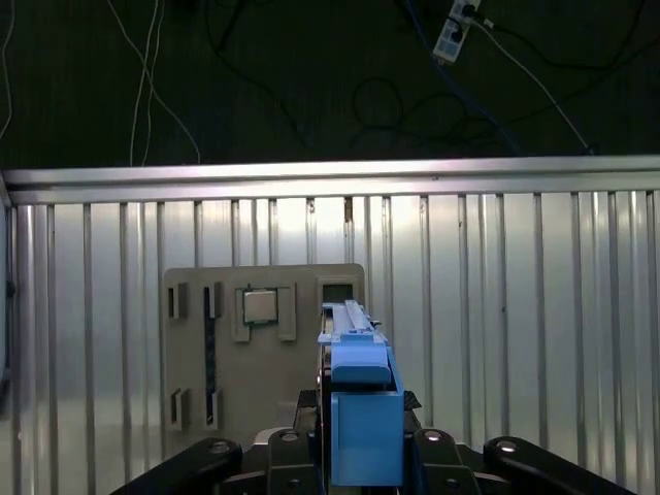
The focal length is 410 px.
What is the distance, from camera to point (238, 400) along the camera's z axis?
0.422m

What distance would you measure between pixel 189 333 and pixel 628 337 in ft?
1.516

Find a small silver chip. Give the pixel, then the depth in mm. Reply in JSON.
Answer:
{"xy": [258, 306], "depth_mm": 414}

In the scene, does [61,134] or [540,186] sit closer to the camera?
[540,186]

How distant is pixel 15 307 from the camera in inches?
17.13

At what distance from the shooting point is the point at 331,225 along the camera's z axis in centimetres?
43.4

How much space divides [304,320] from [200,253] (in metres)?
0.132

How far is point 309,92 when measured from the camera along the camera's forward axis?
1.276 metres

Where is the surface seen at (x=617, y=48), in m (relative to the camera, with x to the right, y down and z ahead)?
(0.917, -0.643, 1.281)

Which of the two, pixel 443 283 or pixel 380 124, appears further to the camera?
pixel 380 124

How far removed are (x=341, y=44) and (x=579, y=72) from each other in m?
0.754

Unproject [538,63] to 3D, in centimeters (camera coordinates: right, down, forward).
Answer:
(66.6, -59.5, 127.7)

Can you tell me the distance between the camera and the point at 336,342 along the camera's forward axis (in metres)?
0.137

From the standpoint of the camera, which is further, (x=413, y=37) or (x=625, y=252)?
(x=413, y=37)

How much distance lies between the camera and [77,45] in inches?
51.12

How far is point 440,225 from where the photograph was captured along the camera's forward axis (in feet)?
1.419

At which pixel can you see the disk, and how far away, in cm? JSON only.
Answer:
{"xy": [362, 413], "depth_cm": 11.9}

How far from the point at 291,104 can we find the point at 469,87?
1.842 ft

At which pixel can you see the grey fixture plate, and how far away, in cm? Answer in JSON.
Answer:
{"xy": [197, 350], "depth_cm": 42.3}

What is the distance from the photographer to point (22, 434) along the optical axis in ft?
1.419
